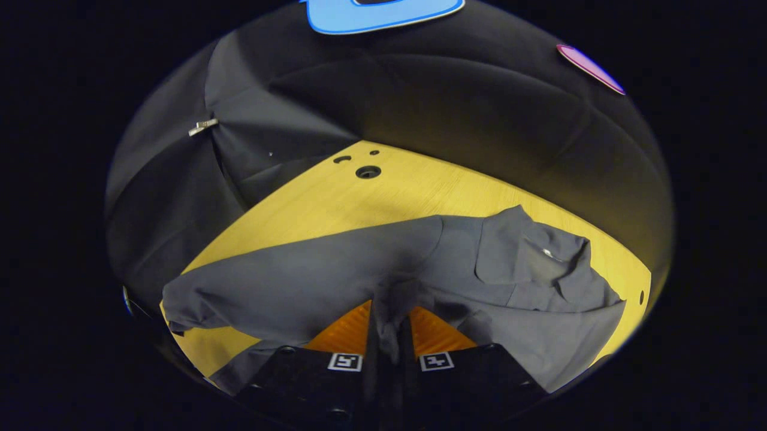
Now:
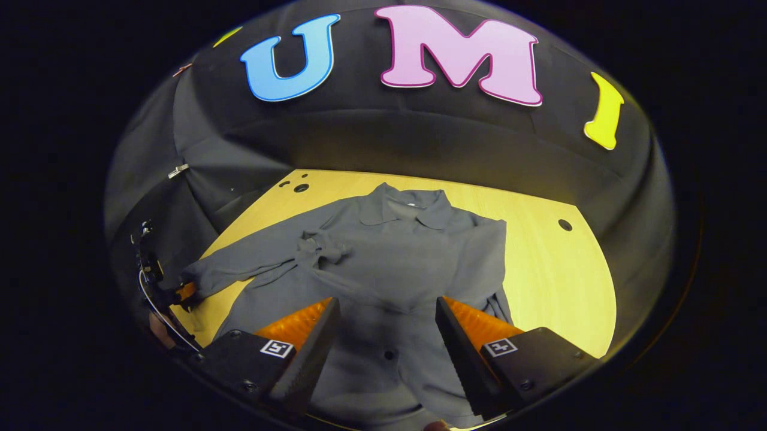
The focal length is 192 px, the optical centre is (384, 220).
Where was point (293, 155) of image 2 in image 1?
[362, 120]
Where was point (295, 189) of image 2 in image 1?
[358, 171]
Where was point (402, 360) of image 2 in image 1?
out of view
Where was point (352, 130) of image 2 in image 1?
[483, 99]
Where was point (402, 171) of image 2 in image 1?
[530, 183]
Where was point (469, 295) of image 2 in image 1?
out of view
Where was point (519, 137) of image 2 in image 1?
out of view
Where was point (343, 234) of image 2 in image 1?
[444, 298]
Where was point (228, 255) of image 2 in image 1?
[228, 276]
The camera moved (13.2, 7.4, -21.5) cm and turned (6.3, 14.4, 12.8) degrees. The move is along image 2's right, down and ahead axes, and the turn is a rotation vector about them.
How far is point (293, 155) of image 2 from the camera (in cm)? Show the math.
In image 1: (362, 120)
Lens distortion: too large to triangulate
Estimated depth ≈ 62.0 cm
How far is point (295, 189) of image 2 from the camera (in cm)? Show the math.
In image 1: (358, 171)
Lens distortion: too large to triangulate
Estimated depth ≈ 61.7 cm
